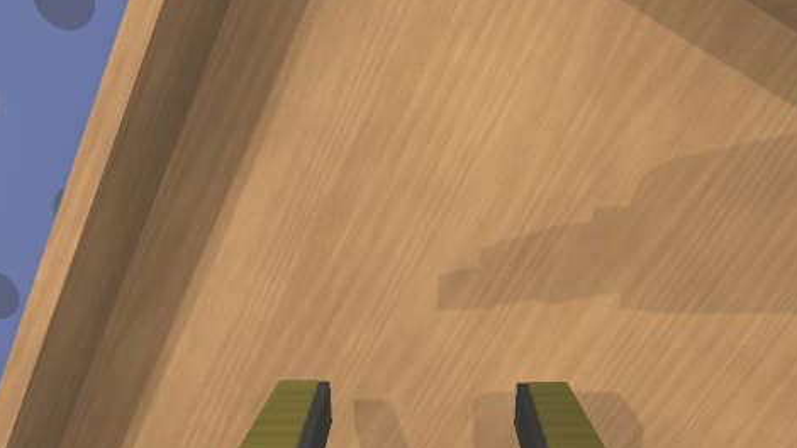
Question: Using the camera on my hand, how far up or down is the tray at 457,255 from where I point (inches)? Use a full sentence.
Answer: Seen from the wrist camera, the tray sits off the gripper axis vertically, at 0.7 inches up.

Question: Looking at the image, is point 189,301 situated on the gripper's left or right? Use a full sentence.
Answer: Point 189,301 lies to the gripper's left.

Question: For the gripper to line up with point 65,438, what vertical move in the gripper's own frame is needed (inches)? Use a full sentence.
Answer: Relative to where the jaws point in the wrist view, point 65,438 is 1.5 inches down.

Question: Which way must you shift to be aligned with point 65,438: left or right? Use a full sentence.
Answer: To grasp point 65,438, the jaws have to slide left.

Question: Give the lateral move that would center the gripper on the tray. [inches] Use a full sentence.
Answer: With respect to the gripper tips, the lateral displacement of the tray is 0.4 inches to the right.

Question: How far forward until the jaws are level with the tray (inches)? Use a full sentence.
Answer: The tray lies ahead of the gripper tips, along the gripper axis, by 1.8 inches.

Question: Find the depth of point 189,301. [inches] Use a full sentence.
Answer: Measured from the camera, point 189,301 is 6.3 inches away.

